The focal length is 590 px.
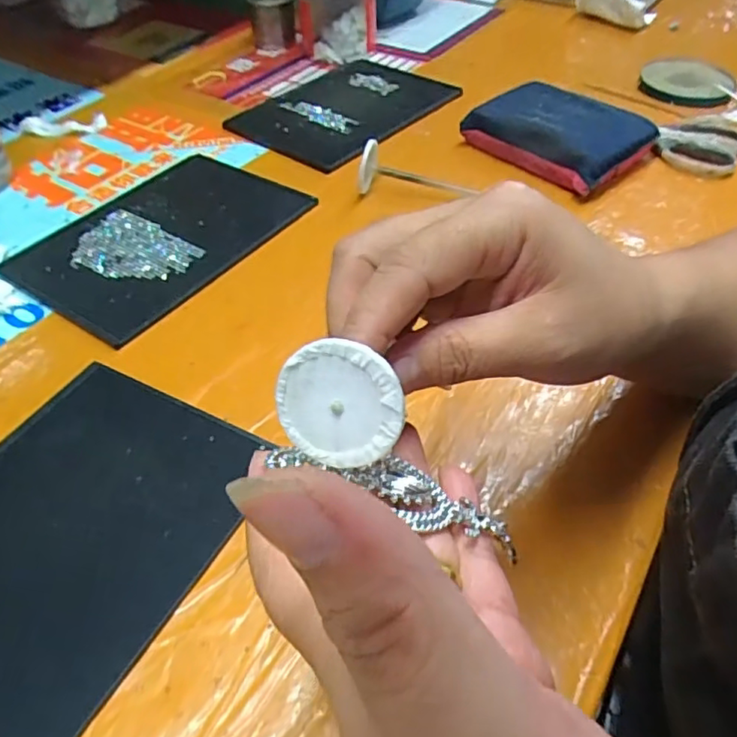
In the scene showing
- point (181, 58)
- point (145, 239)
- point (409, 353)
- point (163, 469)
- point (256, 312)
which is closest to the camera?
point (409, 353)

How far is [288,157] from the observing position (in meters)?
0.534

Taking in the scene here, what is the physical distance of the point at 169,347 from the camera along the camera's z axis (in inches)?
14.51

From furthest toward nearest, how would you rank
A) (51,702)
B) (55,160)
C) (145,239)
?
(55,160) > (145,239) > (51,702)

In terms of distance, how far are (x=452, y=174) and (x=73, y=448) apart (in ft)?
1.254

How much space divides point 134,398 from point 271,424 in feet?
0.273

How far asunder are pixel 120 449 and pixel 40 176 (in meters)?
0.344

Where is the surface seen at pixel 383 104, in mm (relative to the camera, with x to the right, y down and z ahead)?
(15, -265, 594)

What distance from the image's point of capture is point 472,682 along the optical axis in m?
0.076

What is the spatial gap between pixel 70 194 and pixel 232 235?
0.563ft

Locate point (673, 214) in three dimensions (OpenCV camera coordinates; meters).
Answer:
(0.242, -0.122, 0.468)

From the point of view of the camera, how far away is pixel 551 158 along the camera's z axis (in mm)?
480

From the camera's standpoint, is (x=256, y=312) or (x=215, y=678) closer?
(x=215, y=678)

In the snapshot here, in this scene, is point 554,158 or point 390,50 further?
point 390,50

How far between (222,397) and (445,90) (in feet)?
1.421

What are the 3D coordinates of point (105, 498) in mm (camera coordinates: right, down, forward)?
(-130, 65, 293)

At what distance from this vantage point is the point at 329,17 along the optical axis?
68.3 cm

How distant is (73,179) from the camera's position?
528 mm

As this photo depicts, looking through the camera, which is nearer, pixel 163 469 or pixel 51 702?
pixel 51 702

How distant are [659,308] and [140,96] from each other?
0.630m

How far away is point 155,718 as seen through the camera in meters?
0.232

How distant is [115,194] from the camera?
1.655 feet

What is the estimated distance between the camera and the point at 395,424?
15.0cm
